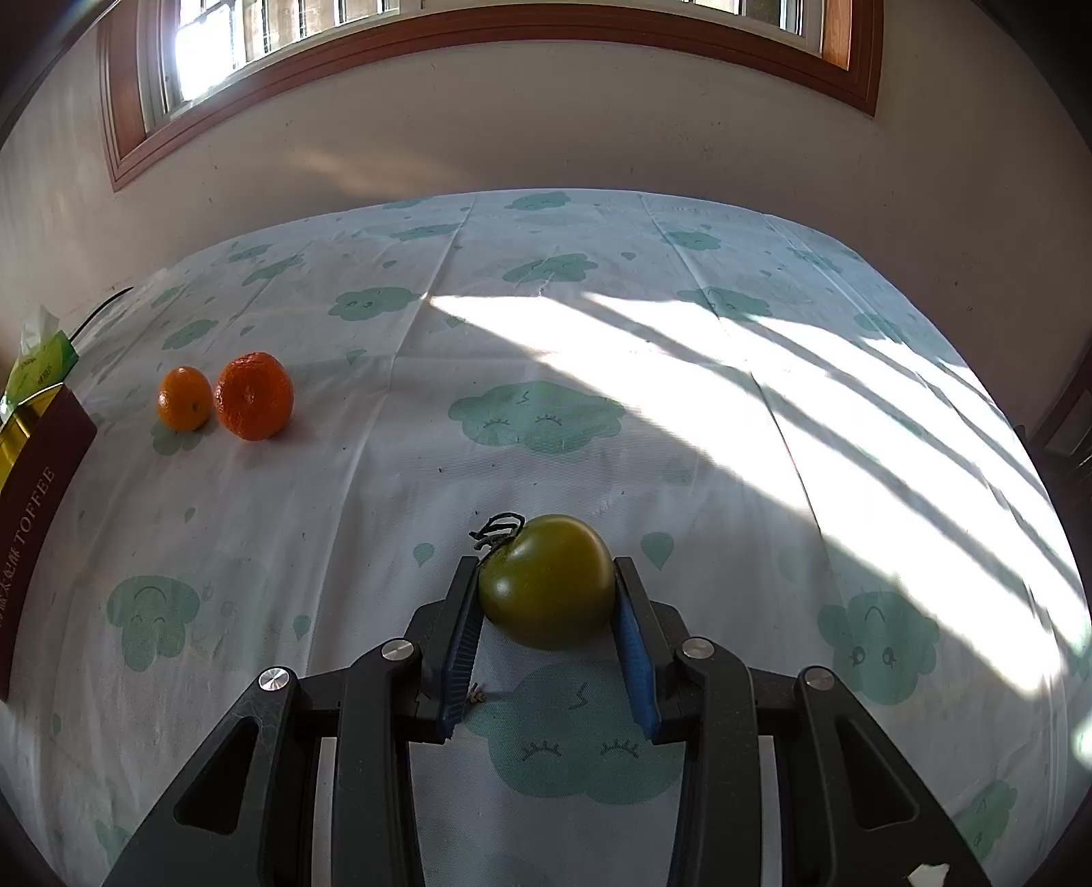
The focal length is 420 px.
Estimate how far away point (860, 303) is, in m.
0.268
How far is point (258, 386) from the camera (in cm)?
14.8
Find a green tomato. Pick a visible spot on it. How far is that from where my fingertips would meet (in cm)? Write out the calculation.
Where the fingertips would meet: pixel (546, 579), depth: about 12.9 cm
Green tomato: pixel (547, 583), depth: about 9.6 cm
Forward = object depth - fingertip depth = 9.6 - 12.9 = -3.3 cm
Right of the fingertips: about 0.0 cm
Down from the fingertips: about -0.8 cm
Distance = sqrt(forward^2 + right^2 + down^2) = sqrt((-3.3)^2 + 0.0^2 + (-0.8)^2) = 3.4 cm
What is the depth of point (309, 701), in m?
0.064
